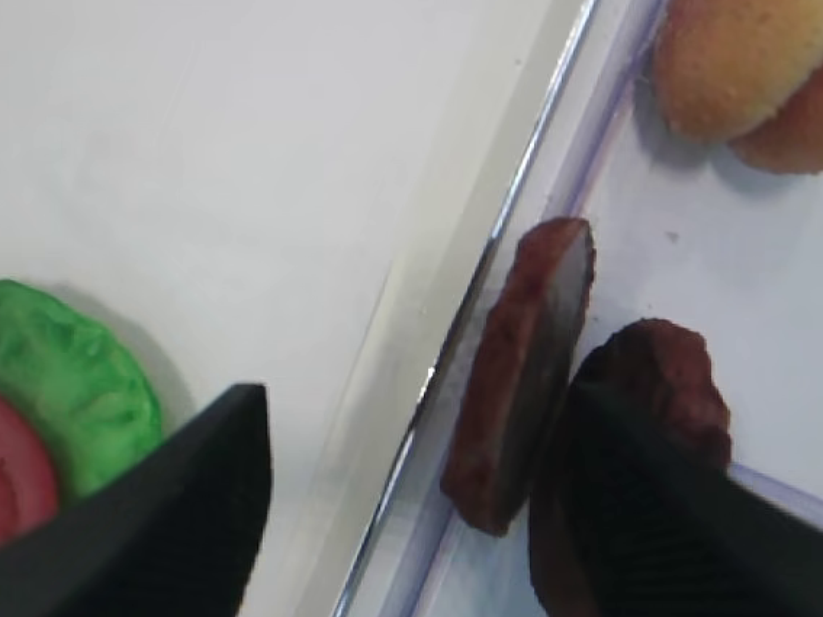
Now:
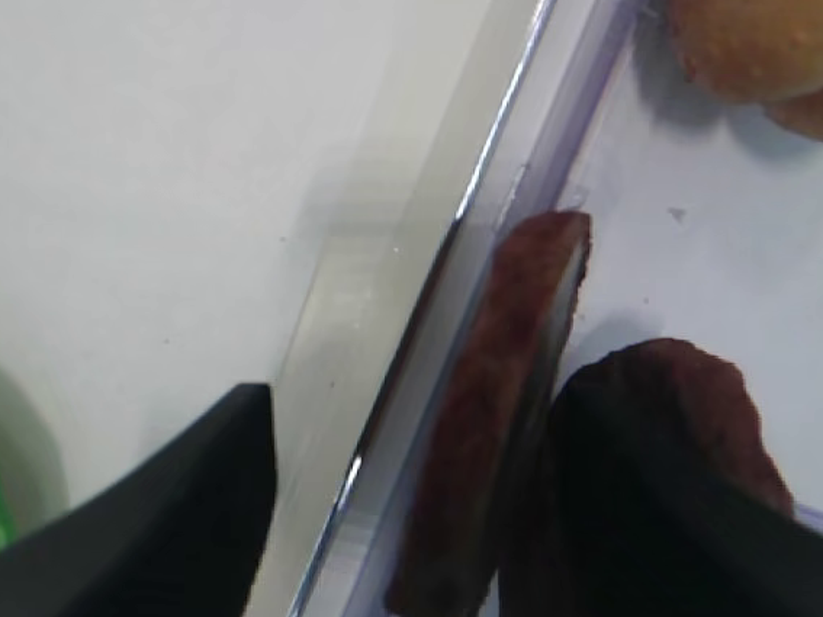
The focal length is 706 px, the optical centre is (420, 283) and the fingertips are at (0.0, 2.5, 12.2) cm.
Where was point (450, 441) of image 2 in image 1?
[485, 361]
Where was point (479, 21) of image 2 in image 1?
[512, 85]
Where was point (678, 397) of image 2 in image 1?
[655, 351]
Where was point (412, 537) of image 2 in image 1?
[460, 425]
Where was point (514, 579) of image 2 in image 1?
[540, 516]
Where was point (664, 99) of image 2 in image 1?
[658, 147]
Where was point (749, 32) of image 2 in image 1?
[699, 89]
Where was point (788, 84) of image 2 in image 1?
[731, 127]
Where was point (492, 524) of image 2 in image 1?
[515, 430]
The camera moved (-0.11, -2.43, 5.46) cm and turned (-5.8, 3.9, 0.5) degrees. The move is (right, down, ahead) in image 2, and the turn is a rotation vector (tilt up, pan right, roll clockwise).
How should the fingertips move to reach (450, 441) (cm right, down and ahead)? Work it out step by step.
Same point in image 1: (485, 361)
Lens distortion: small
With the camera's turn undone = (485, 361) rotated by (5.8, -3.9, -0.5) degrees = (437, 289)
Shift in y = 289 − 441 = -152 px
Pixels from centre = 289 − 283 = 6 px
Depth = (focal length × move down − pixels from centre × move ahead) / shift = (706 × (-2.43) − 6 × 5.46) / (-152) = (-1715.58 − 32.76) / (-152) = -1748.34 / (-152) = 11.5 cm
Right of the camera = (x − centre x) × depth / focal length = (450 − 420) × 11.5 / 706 = 0.5 cm
Down from the camera = (y − centre y) × depth / focal length = (441 − 283) × 11.5 / 706 = 2.6 cm
From the fingertips = (right, down, depth) − fingertips = (0.5, 2.6, 11.5) − (0.0, 2.5, 12.2) = (0.5, 0.1, -0.7) cm
Between the fingers? yes
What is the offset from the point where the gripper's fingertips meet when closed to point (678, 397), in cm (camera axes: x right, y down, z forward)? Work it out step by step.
Same point in image 1: (655, 351)
Lens distortion: small
With the camera's turn undone = (655, 351) rotated by (5.8, -3.9, -0.5) degrees = (602, 277)
Shift in y = 277 − 397 = -120 px
Pixels from centre = 277 − 283 = -6 px
Depth = (focal length × move down − pixels from centre × move ahead) / shift = (706 × (-2.43) − (-6) × 5.46) / (-120) = (-1715.58 − (-32.76)) / (-120) = -1682.82 / (-120) = 14.0 cm
Right of the camera = (x − centre x) × depth / focal length = (678 − 420) × 14.0 / 706 = 5.1 cm
Down from the camera = (y − centre y) × depth / focal length = (397 − 283) × 14.0 / 706 = 2.3 cm
From the fingertips = (right, down, depth) − fingertips = (5.1, 2.3, 14.0) − (0.0, 2.5, 12.2) = (5.1, -0.2, 1.8) cm
Between the fingers? no
